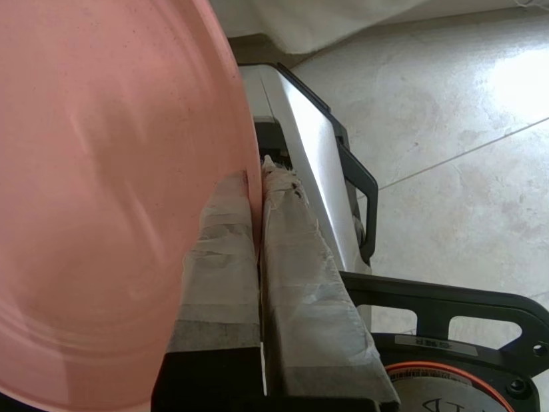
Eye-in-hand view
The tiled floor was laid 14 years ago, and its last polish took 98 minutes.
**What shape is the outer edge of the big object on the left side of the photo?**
Curved, like part of a circle

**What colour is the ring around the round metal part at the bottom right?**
The ring is orange.

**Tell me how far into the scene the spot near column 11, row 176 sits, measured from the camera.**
19.3 cm

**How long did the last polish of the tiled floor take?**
The last polish took 98 minutes.

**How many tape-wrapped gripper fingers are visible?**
Two

